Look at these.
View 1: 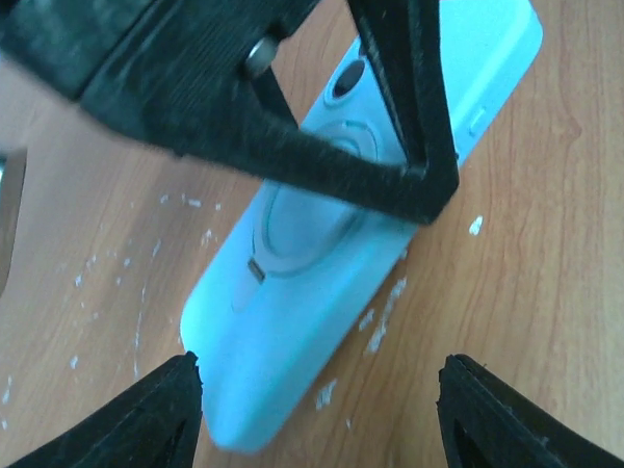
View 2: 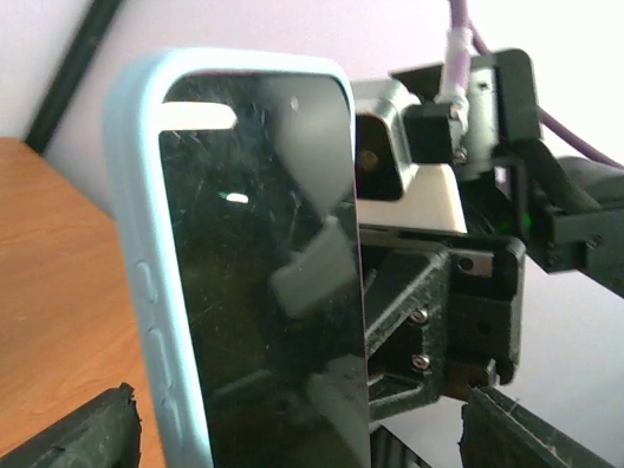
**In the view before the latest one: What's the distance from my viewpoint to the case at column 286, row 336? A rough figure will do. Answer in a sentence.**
The camera is 11cm from the case at column 286, row 336.

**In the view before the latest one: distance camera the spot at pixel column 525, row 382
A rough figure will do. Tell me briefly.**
Close to 13cm.

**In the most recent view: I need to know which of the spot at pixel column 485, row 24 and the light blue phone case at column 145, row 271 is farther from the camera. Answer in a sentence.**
That's the spot at pixel column 485, row 24.

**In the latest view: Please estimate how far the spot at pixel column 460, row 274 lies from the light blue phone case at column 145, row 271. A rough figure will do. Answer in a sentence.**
My estimate is 14cm.

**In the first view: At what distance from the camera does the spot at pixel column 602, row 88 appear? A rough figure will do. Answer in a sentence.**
The depth is 16cm.

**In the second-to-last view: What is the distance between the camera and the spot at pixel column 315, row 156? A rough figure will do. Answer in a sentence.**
It's roughly 7cm from the lens.

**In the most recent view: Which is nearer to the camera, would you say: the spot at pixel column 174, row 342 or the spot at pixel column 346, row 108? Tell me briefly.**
The spot at pixel column 174, row 342.

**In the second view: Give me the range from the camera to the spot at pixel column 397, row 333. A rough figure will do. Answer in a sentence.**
It's roughly 18cm from the lens.

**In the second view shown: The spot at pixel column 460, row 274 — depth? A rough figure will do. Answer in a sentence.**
I'd estimate 19cm.

